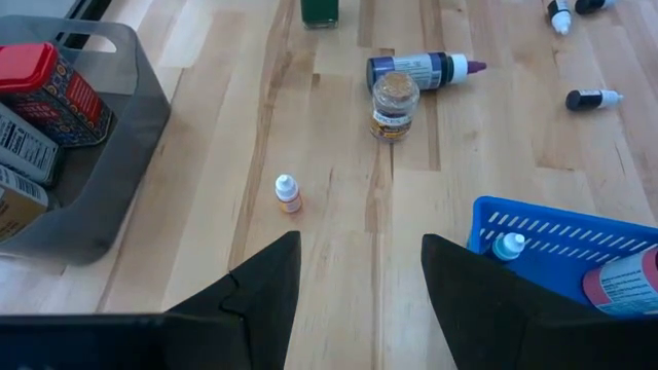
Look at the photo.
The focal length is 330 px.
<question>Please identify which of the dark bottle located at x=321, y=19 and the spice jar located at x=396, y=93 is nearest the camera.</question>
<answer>spice jar</answer>
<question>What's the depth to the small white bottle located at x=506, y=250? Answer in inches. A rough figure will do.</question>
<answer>9</answer>
